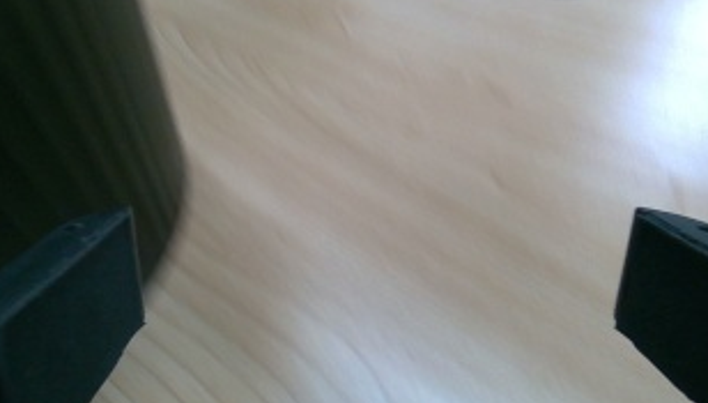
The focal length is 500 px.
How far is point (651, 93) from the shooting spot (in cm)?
25.3

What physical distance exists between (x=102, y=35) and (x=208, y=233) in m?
0.091

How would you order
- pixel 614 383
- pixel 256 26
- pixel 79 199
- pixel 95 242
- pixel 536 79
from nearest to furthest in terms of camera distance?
pixel 95 242, pixel 79 199, pixel 614 383, pixel 536 79, pixel 256 26

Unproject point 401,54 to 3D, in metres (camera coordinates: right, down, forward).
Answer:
(0.025, -0.080, 0.273)

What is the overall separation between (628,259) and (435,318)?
0.343 ft

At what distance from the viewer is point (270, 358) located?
0.174m

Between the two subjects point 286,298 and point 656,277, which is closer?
point 656,277

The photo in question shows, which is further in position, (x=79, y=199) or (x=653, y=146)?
(x=653, y=146)

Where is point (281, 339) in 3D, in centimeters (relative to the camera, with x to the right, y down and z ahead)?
(-2.6, 4.9, 17.8)

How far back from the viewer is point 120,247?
0.260 ft

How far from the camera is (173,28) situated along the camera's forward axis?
28.9 cm

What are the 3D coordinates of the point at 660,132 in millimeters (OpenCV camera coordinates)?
(142, -32, 237)

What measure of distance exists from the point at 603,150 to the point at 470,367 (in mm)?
122

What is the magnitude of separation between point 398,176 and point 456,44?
0.327 feet

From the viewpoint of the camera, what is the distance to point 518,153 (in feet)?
0.753

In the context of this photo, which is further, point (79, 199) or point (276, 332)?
point (276, 332)

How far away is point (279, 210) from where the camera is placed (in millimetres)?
212

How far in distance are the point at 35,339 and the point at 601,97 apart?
10.20 inches

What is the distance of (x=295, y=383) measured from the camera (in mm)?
169

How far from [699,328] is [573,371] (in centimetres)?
10.9

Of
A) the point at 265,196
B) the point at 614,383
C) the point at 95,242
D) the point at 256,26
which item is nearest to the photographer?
the point at 95,242

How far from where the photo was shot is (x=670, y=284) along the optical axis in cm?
7.8

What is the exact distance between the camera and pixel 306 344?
0.177 metres
